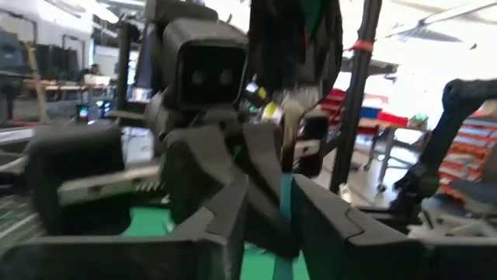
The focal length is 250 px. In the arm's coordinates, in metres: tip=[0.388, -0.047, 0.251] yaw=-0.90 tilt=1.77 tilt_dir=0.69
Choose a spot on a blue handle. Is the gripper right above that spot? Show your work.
Blue handle: at (286, 204)
Going straight down, the gripper lands at: (271, 204)
Gap right in the picture ≈ 0.007 m
Gap up in the picture ≈ 0.001 m
Picture right, in the arm's axes = (cos(yaw), sin(yaw)) = (cos(-0.90), sin(-0.90)) = (0.622, -0.783)
Picture up, in the arm's axes = (-sin(yaw), cos(yaw)) = (0.783, 0.622)
Move = gap right * picture right + gap up * picture up = 0.007 * (0.622, -0.783) + 0.001 * (0.783, 0.622) = (0.005, -0.005) m
New position = tip + move = (0.388, -0.047) + (0.005, -0.005) = (0.393, -0.052) m
Length of the move = sqrt(0.005^2 + (-0.005)^2) = 0.007 m
Lined up (within 0.02 m)? 0.007 < 0.02, so yes
